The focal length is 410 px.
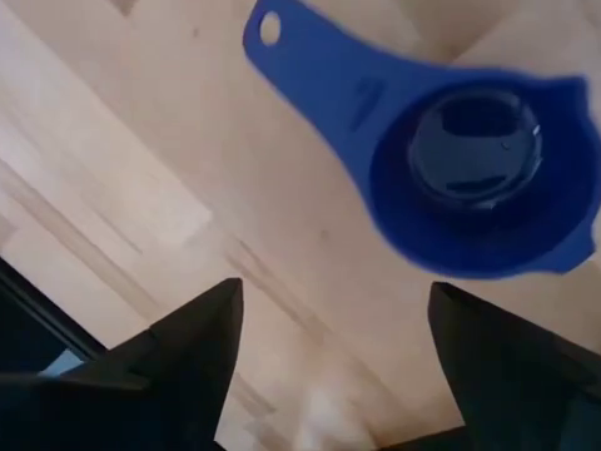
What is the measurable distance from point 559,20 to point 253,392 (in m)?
0.28

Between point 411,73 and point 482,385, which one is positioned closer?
point 482,385

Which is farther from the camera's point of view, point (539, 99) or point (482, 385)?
point (539, 99)

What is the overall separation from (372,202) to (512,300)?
0.11 metres

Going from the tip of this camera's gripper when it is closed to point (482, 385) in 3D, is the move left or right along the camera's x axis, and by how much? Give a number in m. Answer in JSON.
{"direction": "right", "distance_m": 0.026}

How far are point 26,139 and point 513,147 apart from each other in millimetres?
257

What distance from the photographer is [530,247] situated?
150 mm

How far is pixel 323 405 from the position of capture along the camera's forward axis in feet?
0.95

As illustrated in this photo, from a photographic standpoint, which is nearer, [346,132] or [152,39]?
[346,132]

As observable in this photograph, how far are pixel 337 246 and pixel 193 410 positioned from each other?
0.15 m

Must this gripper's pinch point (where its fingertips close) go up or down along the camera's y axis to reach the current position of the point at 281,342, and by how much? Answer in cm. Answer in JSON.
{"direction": "down", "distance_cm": 5.8}

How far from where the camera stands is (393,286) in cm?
22.2

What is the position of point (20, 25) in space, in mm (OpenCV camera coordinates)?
(-138, -99, 198)

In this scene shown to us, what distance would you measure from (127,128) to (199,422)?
180mm

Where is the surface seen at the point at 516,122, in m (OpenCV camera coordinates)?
(0.086, -0.041, 0.161)

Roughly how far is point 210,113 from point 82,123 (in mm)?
78

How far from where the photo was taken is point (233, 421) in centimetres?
32.9

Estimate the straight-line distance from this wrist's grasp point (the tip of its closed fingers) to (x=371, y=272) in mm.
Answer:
115

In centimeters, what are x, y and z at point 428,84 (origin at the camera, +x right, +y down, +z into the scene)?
(4.1, -4.5, 13.1)

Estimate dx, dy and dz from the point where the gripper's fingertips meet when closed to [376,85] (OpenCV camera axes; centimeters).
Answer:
(1.5, -6.4, 2.5)

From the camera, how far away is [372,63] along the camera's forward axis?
0.434ft

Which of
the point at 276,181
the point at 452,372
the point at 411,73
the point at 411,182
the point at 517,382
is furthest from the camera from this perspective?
the point at 276,181

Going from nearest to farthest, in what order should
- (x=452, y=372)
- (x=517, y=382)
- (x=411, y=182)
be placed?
(x=517, y=382)
(x=452, y=372)
(x=411, y=182)

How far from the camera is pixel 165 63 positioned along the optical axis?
0.19 m

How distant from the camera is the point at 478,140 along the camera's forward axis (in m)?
0.17

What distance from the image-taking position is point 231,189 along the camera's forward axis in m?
0.22

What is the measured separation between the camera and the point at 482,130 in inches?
6.54
